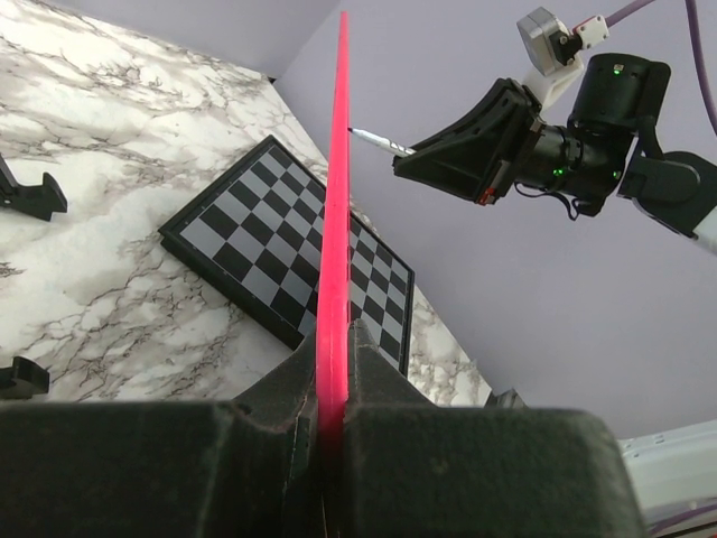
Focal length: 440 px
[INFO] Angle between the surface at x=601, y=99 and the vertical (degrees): 1°
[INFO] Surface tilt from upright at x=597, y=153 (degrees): 33°
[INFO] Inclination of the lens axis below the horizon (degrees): 28°
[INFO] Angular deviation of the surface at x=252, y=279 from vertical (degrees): 89°
